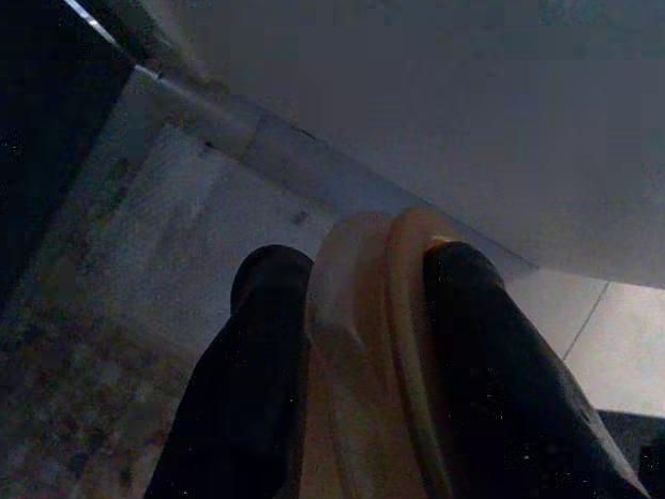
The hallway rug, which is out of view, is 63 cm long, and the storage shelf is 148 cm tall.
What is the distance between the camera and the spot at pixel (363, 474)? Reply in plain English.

Roughly 6.2 cm.

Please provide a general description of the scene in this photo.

The photo shows a dimly lit view looking down towards a floor beside a pale, plain surface. Two dark gripper fingers extend from the bottom edge, with a tan and cream object with rounded ends between them. Lighter tiles are visible at the right, and a mottled area is at the lower left.

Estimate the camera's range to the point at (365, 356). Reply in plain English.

The depth is 6.7 cm.

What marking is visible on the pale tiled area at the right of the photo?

A thin dark line runs across the pale tiled area.

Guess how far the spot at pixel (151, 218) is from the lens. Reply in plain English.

64.1 cm, roughly.

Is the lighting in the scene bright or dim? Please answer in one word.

Dim

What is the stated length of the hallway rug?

The hallway rug is stated to be 63 cm long.

